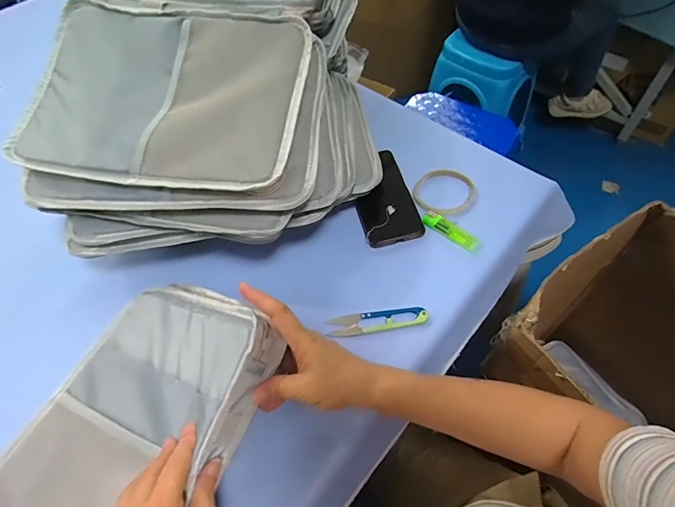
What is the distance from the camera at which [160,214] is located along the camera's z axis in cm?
44.7

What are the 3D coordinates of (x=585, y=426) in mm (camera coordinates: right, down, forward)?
(219, 153, 331)

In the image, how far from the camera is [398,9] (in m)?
1.60

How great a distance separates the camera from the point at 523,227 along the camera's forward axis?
68.1 centimetres

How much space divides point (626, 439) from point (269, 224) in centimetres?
37.0

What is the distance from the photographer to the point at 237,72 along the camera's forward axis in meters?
0.46

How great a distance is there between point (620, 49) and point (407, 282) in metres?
1.41

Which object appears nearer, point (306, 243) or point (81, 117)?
point (81, 117)

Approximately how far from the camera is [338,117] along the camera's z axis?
534mm

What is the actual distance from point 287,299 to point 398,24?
156.1 cm

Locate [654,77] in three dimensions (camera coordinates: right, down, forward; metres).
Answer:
(1.173, -0.650, 1.360)

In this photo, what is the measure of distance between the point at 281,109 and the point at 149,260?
0.26 metres

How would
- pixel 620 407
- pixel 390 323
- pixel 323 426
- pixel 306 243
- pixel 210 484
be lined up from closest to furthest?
pixel 210 484 → pixel 323 426 → pixel 390 323 → pixel 306 243 → pixel 620 407

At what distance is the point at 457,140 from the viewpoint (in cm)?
64.8

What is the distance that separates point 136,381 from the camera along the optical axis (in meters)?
0.42

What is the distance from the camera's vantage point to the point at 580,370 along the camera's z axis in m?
0.91

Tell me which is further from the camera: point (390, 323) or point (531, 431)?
point (390, 323)

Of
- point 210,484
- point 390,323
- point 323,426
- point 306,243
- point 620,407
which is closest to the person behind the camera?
point 210,484

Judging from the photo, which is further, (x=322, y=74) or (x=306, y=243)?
(x=306, y=243)

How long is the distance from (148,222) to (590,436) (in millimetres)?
485

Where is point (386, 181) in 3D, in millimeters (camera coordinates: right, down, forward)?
(72, -104, 570)

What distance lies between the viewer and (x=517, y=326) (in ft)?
1.61

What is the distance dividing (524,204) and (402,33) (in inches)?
53.00
